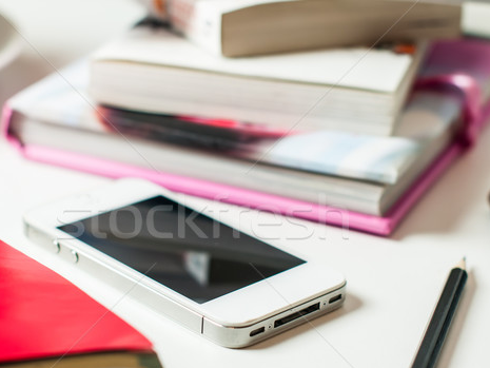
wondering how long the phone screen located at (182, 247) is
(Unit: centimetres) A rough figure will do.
8 cm
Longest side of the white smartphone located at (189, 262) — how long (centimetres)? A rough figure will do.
10 cm
